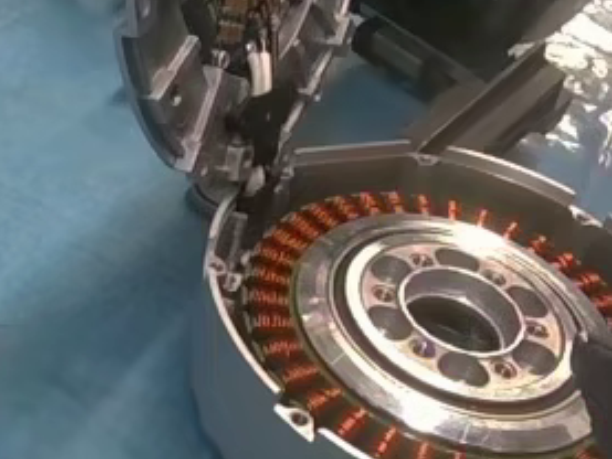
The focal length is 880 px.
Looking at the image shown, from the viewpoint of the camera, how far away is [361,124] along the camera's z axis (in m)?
0.264

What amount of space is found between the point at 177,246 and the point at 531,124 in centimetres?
11.0

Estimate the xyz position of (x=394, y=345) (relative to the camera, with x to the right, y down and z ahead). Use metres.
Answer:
(0.015, 0.020, 0.151)

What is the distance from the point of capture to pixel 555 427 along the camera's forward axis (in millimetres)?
146

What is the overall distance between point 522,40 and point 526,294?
10.8 cm

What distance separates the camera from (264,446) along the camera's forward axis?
13.5 centimetres

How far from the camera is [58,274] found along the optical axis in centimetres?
18.6

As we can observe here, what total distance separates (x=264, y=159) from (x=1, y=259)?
6.4 cm

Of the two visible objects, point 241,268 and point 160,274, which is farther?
point 160,274

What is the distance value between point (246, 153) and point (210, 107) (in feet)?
0.052

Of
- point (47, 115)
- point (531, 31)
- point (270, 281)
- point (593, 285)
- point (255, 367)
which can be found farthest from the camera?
point (531, 31)

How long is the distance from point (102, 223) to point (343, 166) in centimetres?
5.9

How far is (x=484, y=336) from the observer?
0.169 meters

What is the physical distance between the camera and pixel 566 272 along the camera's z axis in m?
0.183

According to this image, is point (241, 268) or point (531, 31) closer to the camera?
point (241, 268)

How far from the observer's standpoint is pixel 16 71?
24.6 cm

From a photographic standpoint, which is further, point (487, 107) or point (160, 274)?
point (487, 107)

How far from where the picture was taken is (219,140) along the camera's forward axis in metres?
0.157

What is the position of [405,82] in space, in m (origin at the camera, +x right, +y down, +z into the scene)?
(0.030, -0.045, 0.279)

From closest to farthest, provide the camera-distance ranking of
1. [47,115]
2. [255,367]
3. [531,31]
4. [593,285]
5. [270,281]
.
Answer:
[255,367]
[270,281]
[593,285]
[47,115]
[531,31]

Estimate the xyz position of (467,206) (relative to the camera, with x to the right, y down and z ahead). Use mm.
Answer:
(34, -5, 195)

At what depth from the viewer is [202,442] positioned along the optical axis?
161mm

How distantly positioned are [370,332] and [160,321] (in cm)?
5.2
